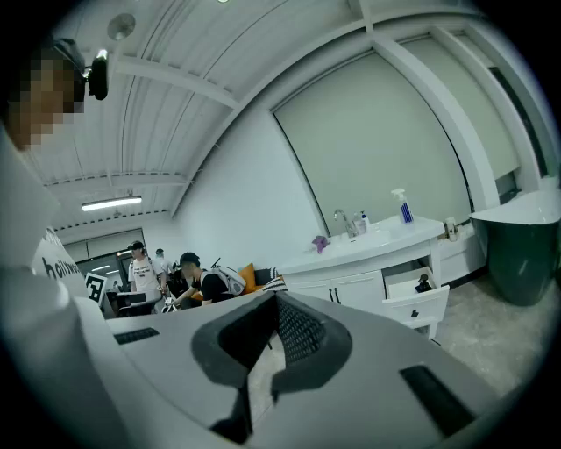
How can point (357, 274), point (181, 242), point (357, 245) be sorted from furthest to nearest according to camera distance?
point (181, 242), point (357, 245), point (357, 274)

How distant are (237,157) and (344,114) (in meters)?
1.392

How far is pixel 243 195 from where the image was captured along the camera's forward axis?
1687 mm

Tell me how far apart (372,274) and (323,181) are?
99.7cm

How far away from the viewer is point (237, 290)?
1417 millimetres

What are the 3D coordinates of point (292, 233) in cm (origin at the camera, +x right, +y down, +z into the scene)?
(15.2, 7.3, 138.2)

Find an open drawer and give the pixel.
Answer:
(419,303)

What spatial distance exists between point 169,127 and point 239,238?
190.0 centimetres

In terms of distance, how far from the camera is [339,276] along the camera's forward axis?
2.348 ft

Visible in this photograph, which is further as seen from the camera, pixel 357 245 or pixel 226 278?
pixel 226 278

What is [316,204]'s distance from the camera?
1.344m

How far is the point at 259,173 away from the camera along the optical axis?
1484 millimetres

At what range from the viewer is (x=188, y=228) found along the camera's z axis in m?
2.950

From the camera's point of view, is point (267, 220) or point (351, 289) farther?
point (267, 220)

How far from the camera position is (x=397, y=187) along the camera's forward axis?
3.026 feet

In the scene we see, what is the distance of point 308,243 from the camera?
1.299 m

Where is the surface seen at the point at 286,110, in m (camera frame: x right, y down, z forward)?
(0.103, -1.424, 1.322)

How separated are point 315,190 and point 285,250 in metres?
0.727
